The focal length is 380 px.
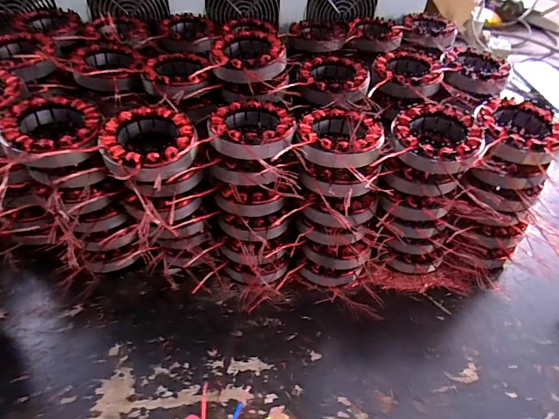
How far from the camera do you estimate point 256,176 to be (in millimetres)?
371

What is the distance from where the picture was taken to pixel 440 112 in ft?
1.328

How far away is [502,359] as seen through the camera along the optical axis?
0.404m

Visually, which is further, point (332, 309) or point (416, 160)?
point (332, 309)

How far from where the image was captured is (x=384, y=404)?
37.0 cm

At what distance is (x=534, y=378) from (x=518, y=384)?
0.79 inches

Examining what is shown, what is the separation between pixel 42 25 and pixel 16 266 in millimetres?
341

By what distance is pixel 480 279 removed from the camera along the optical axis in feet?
1.549

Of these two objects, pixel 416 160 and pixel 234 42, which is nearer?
pixel 416 160

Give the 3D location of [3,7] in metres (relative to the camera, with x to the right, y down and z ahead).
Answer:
(-0.392, -0.288, 0.539)

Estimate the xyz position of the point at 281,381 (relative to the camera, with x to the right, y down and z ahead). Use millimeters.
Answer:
(2, 172, 380)

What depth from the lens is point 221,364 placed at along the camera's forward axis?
0.389 metres

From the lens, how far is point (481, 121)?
1.270 feet

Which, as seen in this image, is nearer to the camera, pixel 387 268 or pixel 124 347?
pixel 124 347

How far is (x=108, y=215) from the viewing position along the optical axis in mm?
412

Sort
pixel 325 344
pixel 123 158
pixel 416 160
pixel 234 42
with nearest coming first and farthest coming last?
pixel 123 158, pixel 416 160, pixel 325 344, pixel 234 42

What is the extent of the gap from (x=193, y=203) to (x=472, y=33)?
87.2 cm

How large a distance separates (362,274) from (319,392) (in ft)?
0.506

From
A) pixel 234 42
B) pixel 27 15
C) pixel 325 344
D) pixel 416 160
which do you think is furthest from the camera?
pixel 27 15

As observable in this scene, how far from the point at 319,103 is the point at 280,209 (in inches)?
5.61

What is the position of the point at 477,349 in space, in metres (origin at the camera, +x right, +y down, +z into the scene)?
(0.215, 0.153, 0.412)

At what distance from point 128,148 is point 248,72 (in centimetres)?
15.2

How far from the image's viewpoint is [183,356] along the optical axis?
1.283ft
